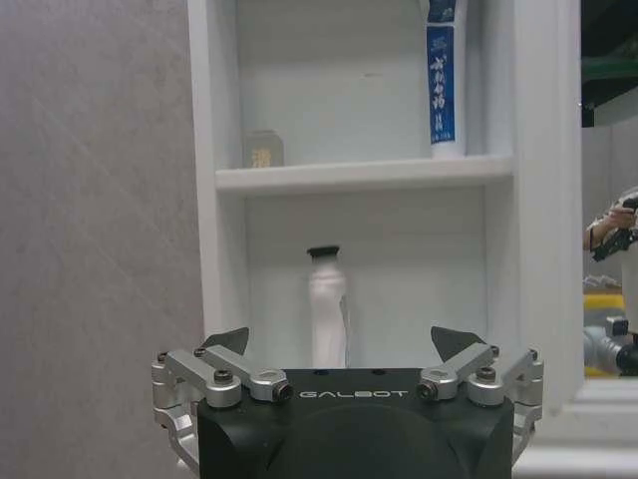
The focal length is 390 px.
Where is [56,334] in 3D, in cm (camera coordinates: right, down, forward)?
(-33.6, 11.5, 49.0)

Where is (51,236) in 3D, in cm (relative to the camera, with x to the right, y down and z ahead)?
(-33.8, -1.0, 48.4)

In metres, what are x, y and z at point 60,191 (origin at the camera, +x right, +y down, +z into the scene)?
(-0.324, -0.066, 0.479)

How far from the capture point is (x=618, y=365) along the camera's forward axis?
1.094 ft

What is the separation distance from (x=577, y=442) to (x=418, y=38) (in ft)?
1.349

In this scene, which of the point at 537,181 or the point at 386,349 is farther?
the point at 386,349

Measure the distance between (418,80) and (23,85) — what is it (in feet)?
1.563

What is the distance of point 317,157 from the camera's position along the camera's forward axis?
44.3 cm

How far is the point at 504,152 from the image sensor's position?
13.79 inches

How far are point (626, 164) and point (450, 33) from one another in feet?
0.673

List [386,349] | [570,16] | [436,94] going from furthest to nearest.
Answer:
[386,349], [436,94], [570,16]

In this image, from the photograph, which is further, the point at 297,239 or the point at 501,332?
the point at 297,239

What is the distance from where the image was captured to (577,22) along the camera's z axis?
0.318m

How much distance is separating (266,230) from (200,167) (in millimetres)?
112

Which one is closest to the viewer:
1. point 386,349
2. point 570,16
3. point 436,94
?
point 570,16

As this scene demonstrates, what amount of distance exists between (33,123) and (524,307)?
23.06 inches

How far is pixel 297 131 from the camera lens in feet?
1.452

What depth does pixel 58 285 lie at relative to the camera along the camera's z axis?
0.487m

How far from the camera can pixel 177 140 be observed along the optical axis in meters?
0.457

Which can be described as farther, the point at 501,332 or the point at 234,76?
the point at 234,76

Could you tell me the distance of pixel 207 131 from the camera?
0.375 metres

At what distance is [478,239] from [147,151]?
39.5 centimetres

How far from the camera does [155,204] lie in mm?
466
